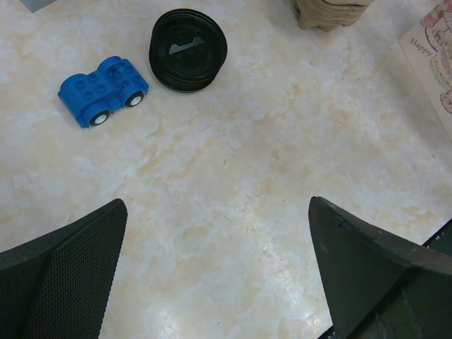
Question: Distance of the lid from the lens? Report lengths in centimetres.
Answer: 38.9 cm

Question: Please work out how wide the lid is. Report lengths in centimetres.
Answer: 9.1 cm

